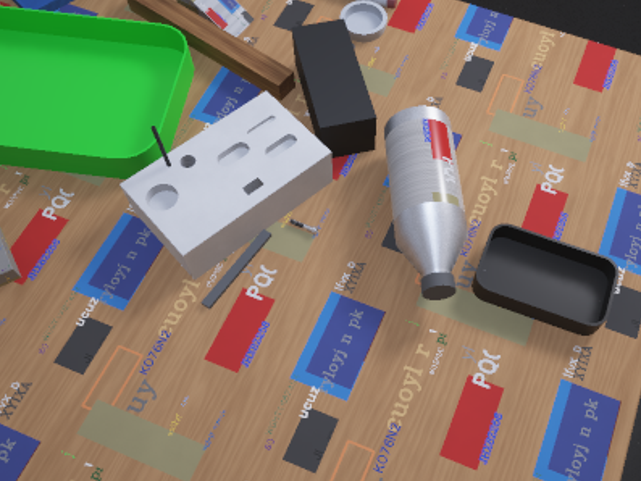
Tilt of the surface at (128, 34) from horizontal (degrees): 89
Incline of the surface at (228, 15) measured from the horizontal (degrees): 29
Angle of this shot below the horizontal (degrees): 60
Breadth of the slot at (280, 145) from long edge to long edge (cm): 1.4
